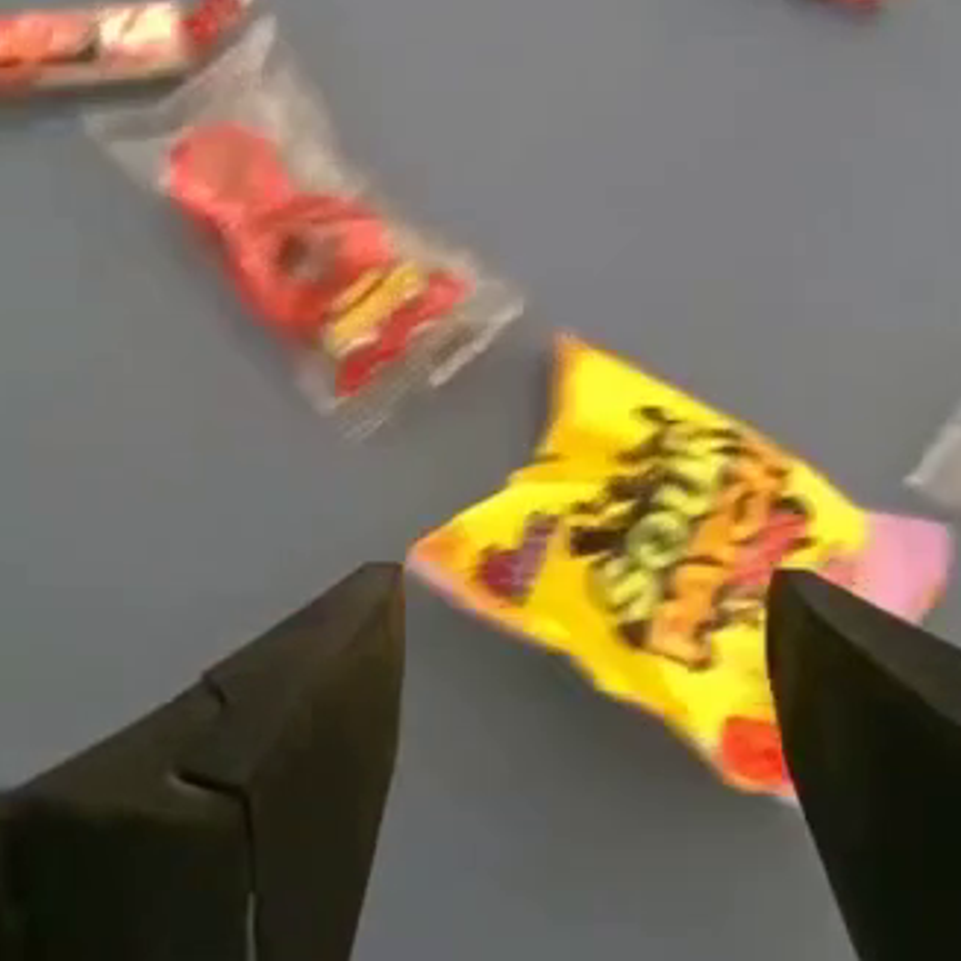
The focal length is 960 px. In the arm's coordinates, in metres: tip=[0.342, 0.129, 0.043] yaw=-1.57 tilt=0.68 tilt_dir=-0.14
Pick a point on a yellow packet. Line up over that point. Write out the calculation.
Yellow packet: pixel (627, 545)
Spot straight below the gripper: (563, 625)
Gap right in the image ~ 0.010 m
Gap up in the image ~ 0.012 m
Image right, in the arm's axes = (cos(yaw), sin(yaw)) = (cos(-1.57), sin(-1.57)) = (0.001, -1.000)
Image up, in the arm's axes = (-sin(yaw), cos(yaw)) = (1.000, 0.001)
Move = gap right * image right + gap up * image up = 0.010 * (0.001, -1.000) + 0.012 * (1.000, 0.001) = (0.012, -0.010) m
New position = tip + move = (0.342, 0.129) + (0.012, -0.010) = (0.354, 0.119) m
Distance to move = sqrt(0.012**2 + (-0.010)**2) = 0.016 m
Lined up before moving (within 0.02 m)? 0.016 < 0.02, so yes
